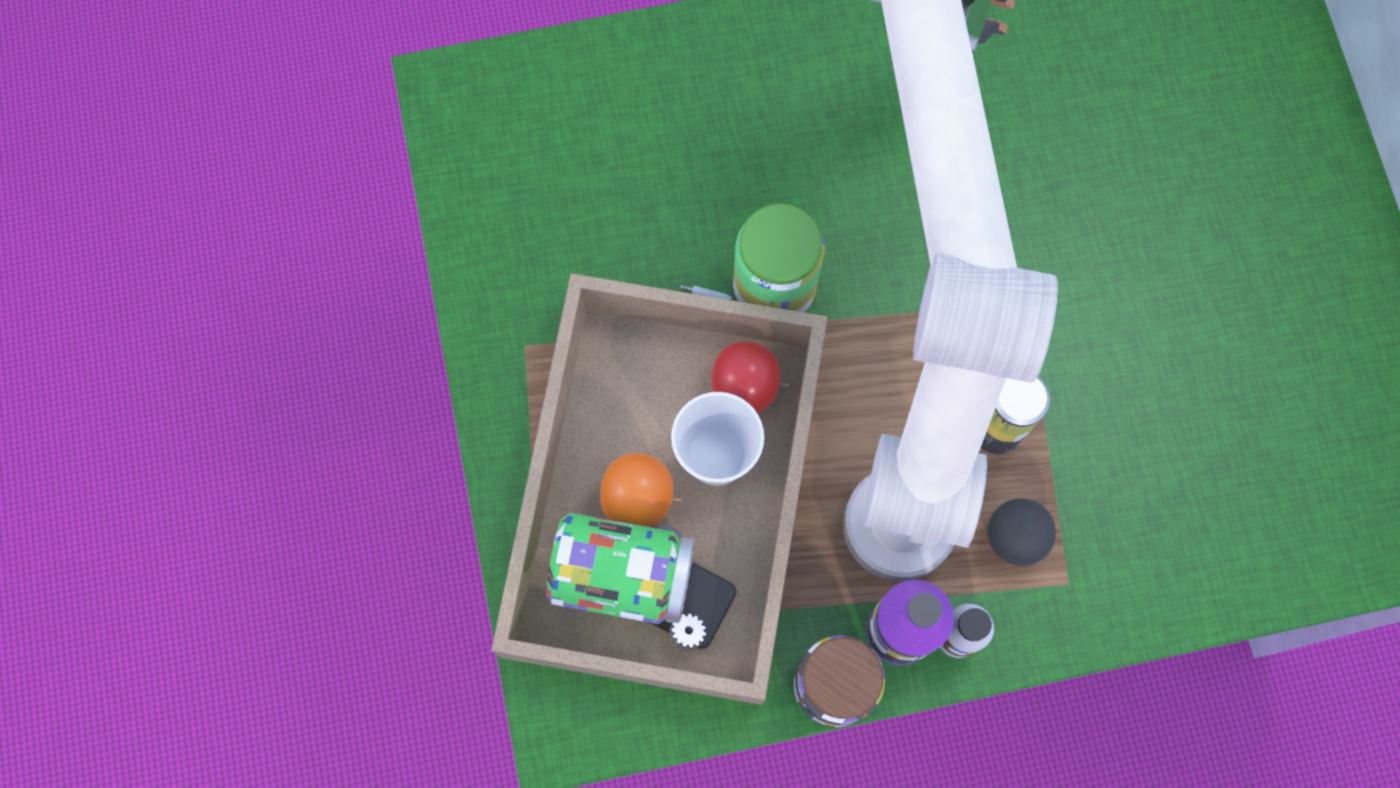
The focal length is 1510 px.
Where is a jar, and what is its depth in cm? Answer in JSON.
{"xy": [778, 258], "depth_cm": 145.8}
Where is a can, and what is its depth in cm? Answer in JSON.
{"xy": [1015, 415], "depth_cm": 141.5}
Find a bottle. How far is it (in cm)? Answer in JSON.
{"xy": [968, 631], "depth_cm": 139.9}
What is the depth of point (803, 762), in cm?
223.1
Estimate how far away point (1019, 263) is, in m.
1.596
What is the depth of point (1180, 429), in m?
1.550
